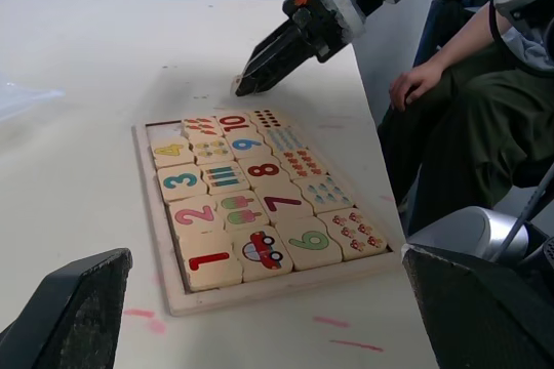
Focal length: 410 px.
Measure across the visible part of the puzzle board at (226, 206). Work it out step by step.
True size ≈ 13.3 cm
Endpoints: (151, 221), (349, 183)
Size in the image = √((349 − 151)² + (221 − 183)²) = 202 px
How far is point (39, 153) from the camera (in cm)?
29.8
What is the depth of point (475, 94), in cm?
85.0
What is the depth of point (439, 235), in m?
0.444
